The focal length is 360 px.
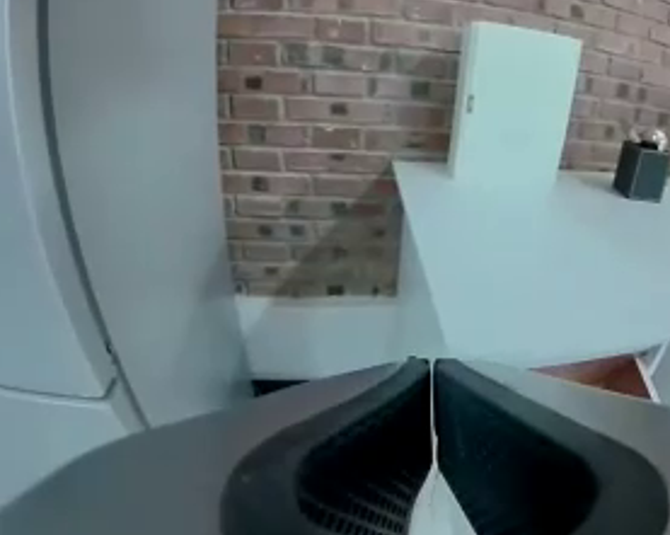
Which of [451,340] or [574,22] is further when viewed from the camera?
[574,22]

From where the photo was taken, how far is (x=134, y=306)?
15.75 inches

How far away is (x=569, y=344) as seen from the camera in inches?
12.92

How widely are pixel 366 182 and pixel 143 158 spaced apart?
52.6 cm

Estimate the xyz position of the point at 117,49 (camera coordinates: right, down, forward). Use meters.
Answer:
(-0.225, -0.198, 0.305)

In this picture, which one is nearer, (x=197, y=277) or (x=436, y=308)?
(x=436, y=308)

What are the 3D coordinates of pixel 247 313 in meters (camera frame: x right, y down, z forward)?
(-0.240, 0.128, 1.041)

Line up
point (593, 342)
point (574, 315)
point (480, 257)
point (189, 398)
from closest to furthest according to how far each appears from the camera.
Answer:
point (593, 342)
point (574, 315)
point (480, 257)
point (189, 398)

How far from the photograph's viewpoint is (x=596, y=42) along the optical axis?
608 millimetres

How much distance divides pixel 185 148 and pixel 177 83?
0.10m

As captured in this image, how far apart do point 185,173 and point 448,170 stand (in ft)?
1.69

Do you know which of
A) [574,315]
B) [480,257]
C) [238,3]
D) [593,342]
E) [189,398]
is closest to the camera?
[593,342]

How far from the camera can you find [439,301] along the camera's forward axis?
1.297 feet

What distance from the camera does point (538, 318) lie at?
363mm

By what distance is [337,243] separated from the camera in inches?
36.52

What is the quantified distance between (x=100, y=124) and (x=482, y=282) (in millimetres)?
438

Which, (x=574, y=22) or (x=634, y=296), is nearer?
(x=634, y=296)

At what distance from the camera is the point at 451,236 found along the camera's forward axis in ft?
1.68

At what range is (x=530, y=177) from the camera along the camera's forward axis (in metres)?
0.69

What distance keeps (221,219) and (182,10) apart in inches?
16.91

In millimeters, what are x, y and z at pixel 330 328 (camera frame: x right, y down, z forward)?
(-16, 174, 1077)

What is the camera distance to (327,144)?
78.1 cm

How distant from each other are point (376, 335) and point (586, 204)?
694mm
